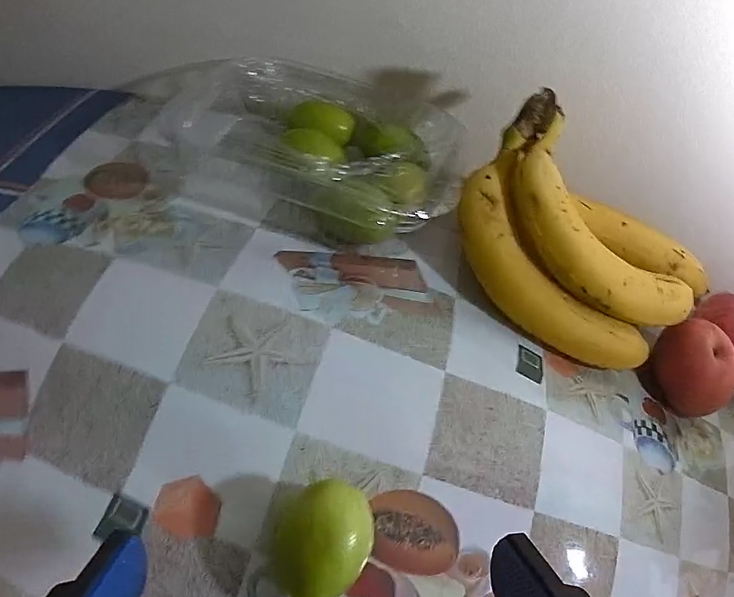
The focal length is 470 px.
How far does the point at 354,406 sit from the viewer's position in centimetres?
23.0

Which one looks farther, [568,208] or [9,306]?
[568,208]

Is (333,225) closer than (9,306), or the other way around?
(9,306)

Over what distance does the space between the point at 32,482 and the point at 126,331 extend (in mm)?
93

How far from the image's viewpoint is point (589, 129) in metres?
0.323

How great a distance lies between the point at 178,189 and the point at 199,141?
4.7cm

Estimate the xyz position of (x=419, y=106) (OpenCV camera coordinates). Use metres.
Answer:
(0.043, -0.154, 0.346)

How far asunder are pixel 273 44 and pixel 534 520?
383 millimetres

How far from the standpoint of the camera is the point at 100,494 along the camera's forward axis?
0.562 ft

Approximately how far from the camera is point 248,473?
0.197 metres

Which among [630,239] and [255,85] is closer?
[630,239]

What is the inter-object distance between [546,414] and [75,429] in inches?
10.16

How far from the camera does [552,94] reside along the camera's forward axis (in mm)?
255

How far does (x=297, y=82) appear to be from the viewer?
342 mm

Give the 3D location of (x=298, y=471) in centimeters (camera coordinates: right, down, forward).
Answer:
(-3.2, 8.0, 20.3)

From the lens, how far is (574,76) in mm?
302

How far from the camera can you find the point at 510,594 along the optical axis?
0.091m

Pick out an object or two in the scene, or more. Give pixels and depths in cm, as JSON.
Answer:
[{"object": "loose green fruit", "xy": [322, 543], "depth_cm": 15.6}]
